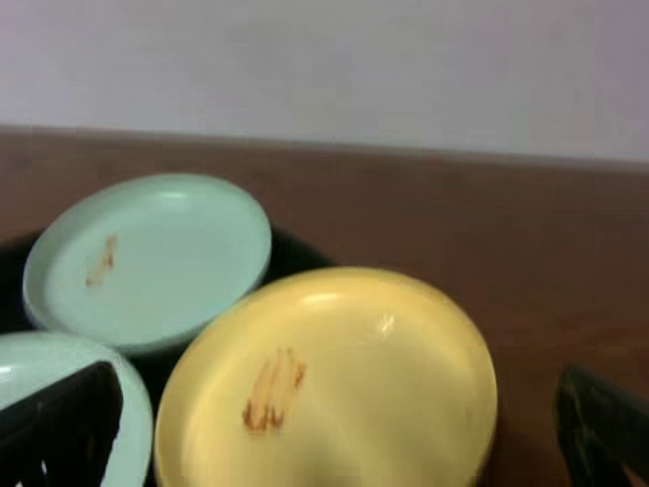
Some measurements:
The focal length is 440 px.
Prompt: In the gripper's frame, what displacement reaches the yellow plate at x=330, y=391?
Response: Left 0.1 inches / down 5.1 inches / forward 5.5 inches.

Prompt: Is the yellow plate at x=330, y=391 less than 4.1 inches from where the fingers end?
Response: No.

